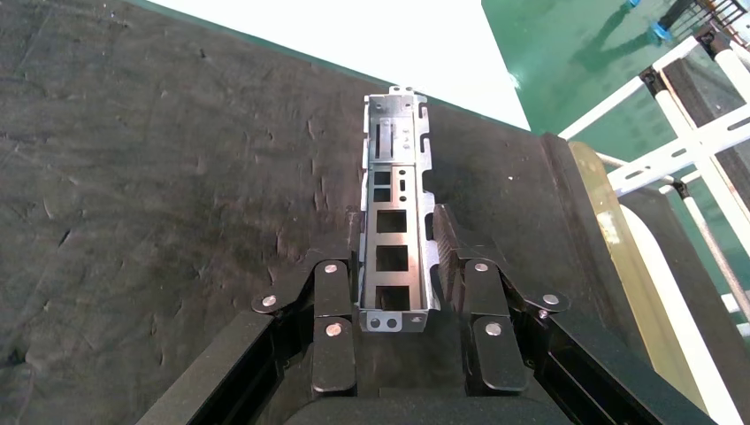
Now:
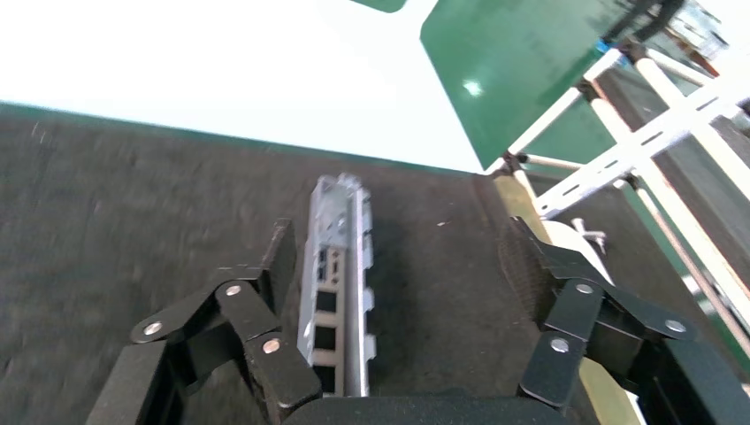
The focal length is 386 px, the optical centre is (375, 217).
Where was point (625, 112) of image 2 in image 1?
[693, 106]
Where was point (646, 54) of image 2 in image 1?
[728, 45]
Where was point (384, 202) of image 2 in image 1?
[454, 145]
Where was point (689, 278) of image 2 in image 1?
[728, 296]
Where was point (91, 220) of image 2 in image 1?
[157, 105]
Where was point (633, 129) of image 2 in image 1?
[698, 125]
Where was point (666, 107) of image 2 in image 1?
[739, 105]
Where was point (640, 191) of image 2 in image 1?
[688, 199]
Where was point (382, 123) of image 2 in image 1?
[440, 81]
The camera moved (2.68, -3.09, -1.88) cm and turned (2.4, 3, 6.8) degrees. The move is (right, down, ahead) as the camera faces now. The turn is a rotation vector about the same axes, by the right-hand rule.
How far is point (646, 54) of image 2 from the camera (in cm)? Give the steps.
In image 1: (728, 45)
Lens distortion: small
With the camera's turn undone = (728, 45) rotated by (-2.4, -3, -6.8) degrees = (666, 34)
Disparity in x = 666 - 646 = 20 px
Pixels from centre = 666 - 375 = 291 px
Depth = (focal length * move right - pixels from centre * move ahead) / disparity = (386 * 2.68 - 291 * (-1.88)) / 20 = (1034.48 - (-547.08)) / 20 = 1581.56 / 20 = 79.1 cm
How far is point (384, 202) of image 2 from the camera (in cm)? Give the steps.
In image 1: (454, 145)
Lens distortion: small
With the camera's turn undone = (454, 145) rotated by (-2.4, -3, -6.8) degrees = (425, 155)
Disparity in y = 155 - 202 = -47 px
Pixels from centre = 155 - 217 = -62 px
Depth = (focal length * move down - pixels from centre * move ahead) / disparity = (386 * (-3.09) - (-62) * (-1.88)) / (-47) = (-1192.74 - 116.56) / (-47) = -1309.3 / (-47) = 27.9 cm
